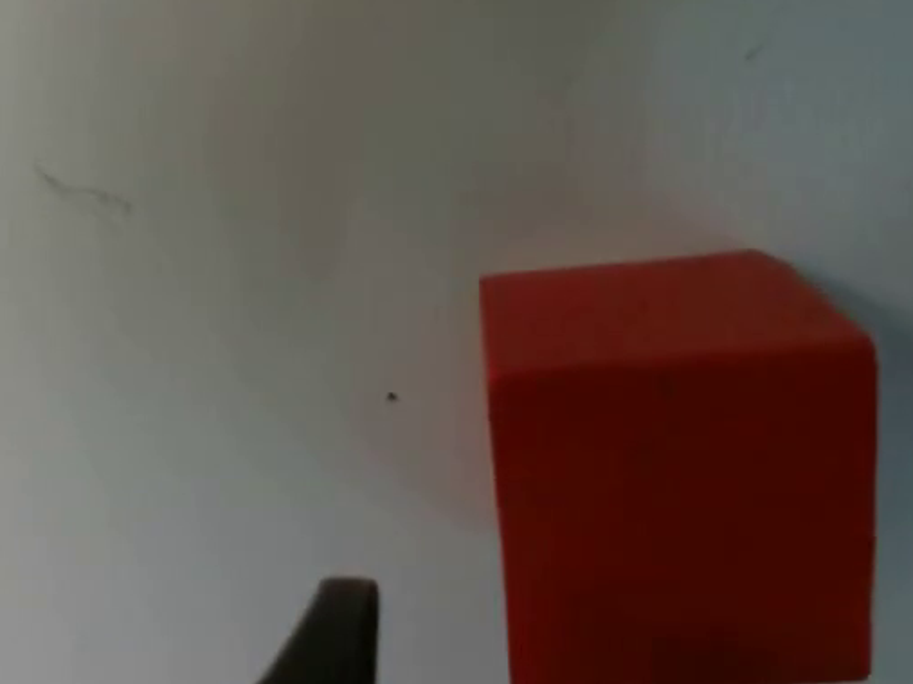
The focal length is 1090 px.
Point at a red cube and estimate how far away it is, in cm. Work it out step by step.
Location: (677, 470)
Opposite edges: (496, 488), (875, 461)
Size in pixels = sqrt((875 - 496)^2 + (488 - 461)^2) = 380 px
Physical size ≈ 4.8 cm
Distance = focal length * physical size / size in pixels = 1090 * 4.8 / 380 = 13.8 cm
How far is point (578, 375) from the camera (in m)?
0.14
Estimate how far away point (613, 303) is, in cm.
16.4
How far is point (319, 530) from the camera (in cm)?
20.6
